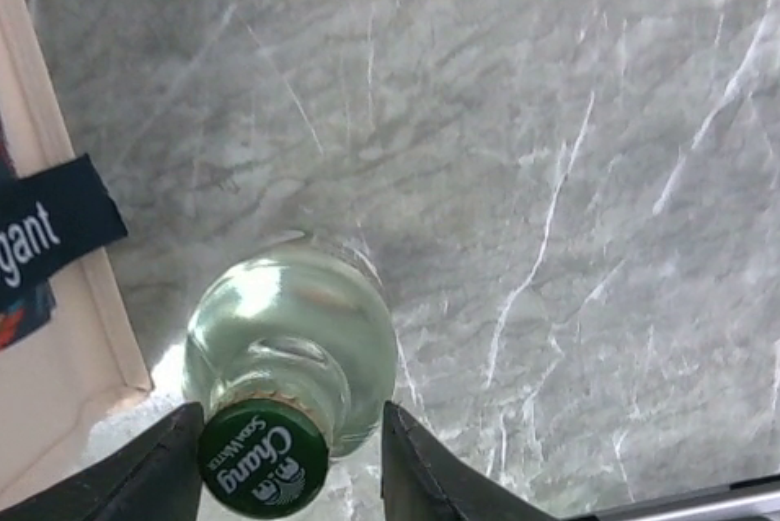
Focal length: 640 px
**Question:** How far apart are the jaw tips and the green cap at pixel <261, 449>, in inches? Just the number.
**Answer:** 0.8

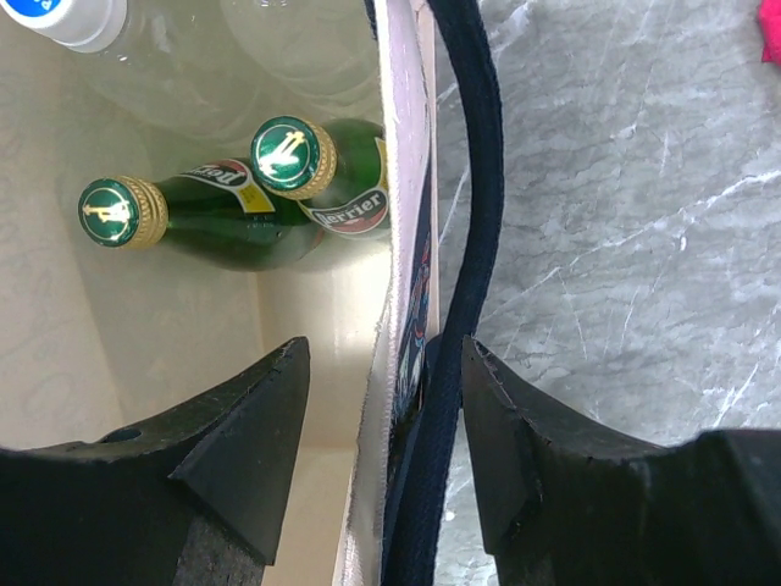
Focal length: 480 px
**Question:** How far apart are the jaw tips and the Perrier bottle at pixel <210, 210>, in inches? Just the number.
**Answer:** 4.7

